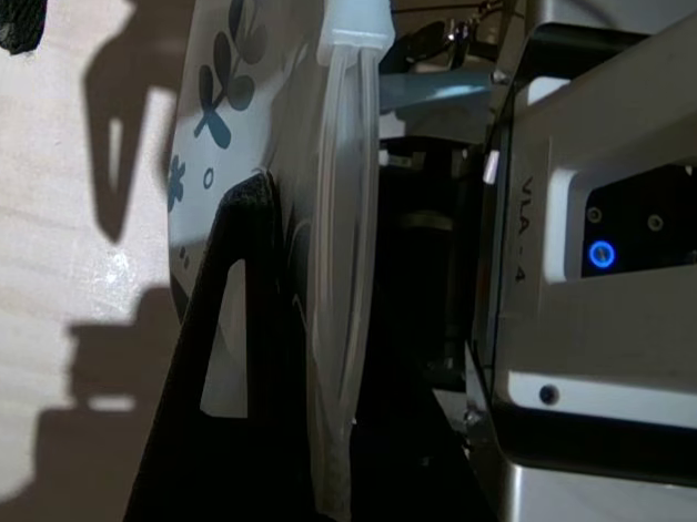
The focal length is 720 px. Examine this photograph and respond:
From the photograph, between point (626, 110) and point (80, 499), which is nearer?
point (80, 499)

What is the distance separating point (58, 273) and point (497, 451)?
297 mm

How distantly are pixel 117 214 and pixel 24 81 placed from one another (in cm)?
6.1

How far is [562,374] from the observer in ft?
1.29

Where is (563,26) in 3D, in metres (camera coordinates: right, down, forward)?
(0.132, -0.148, 0.469)

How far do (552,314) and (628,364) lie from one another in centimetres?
7.4

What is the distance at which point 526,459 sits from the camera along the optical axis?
443mm

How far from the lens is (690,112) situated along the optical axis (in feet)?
1.02

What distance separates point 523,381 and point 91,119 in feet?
0.99

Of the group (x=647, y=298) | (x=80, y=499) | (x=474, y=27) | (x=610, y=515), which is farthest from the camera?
(x=474, y=27)

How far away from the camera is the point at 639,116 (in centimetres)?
34.6

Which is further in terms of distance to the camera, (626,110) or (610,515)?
(610,515)

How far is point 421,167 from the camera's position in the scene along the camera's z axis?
0.93 m

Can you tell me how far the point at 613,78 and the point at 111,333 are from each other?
10.57 inches

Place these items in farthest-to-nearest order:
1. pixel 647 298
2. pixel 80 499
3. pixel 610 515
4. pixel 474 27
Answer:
pixel 474 27 > pixel 610 515 > pixel 647 298 > pixel 80 499

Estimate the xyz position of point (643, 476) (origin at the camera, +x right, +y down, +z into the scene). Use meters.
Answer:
(0.166, 0.123, 0.456)

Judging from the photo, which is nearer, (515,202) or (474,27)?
(515,202)

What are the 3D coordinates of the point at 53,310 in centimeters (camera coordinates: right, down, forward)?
(-10.5, 1.8, 24.5)

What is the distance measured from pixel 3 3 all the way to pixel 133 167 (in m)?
0.19

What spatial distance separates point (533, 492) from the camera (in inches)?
17.23

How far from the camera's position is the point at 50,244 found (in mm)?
246

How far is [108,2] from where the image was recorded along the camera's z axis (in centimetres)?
25.7

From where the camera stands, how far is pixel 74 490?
0.797 ft
